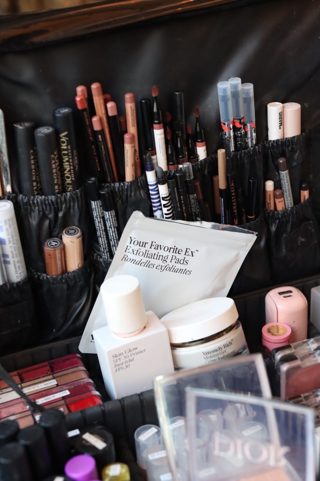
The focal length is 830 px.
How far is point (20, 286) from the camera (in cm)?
77.5
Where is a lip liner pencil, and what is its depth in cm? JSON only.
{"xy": [89, 136], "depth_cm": 75.8}
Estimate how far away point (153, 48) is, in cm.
76.1
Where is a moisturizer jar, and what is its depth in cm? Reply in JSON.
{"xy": [204, 333], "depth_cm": 74.7}
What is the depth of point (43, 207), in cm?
76.2
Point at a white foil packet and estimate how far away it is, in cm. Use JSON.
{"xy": [173, 264], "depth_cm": 80.1}
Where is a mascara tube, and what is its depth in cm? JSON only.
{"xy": [67, 148], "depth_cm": 74.7}
